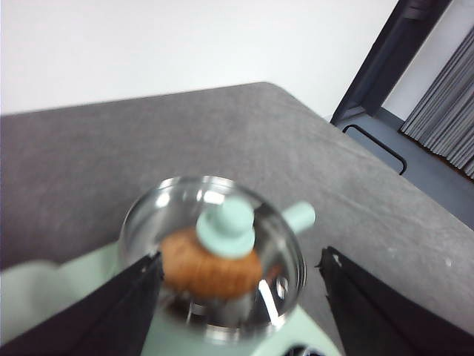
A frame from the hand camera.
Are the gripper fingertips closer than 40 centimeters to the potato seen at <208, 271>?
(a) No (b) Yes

b

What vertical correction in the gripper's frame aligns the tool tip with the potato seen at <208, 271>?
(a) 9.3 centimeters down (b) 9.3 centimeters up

a

